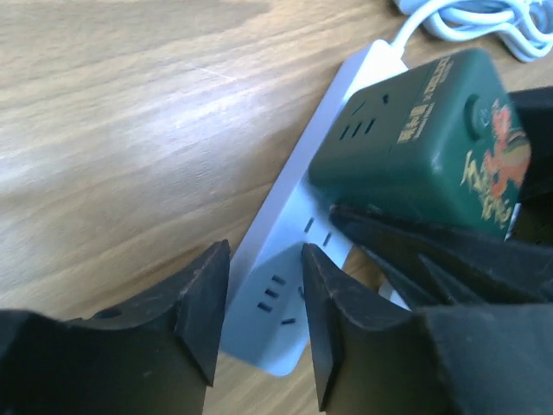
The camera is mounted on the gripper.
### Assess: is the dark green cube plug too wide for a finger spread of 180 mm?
Nope

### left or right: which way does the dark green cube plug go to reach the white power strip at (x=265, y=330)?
left

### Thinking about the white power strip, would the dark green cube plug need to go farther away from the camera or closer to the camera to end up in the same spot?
farther

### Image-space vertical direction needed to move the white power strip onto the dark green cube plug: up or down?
up

